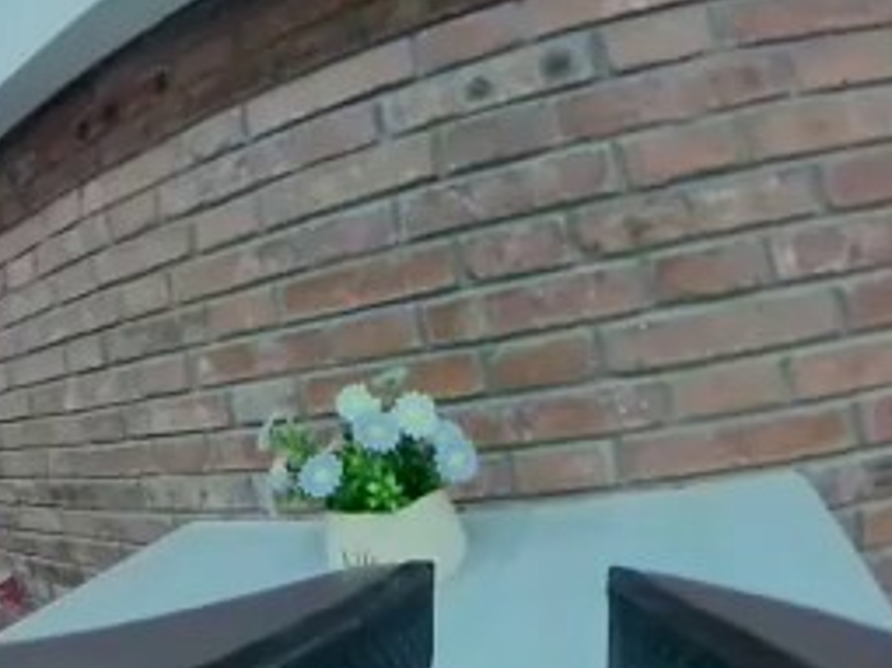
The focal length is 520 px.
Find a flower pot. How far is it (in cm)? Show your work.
Location: (421, 529)
Edge pixels: (327, 535), (463, 535)
Size in pixels = 463 - 327 = 136 px
Actual size ~ 11.8 cm
Distance from the camera = focal length * actual size / size in pixels = 520 * 11.8 / 136 = 45.1 cm
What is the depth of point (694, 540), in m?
0.417
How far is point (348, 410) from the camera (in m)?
0.422
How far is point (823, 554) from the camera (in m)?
0.349
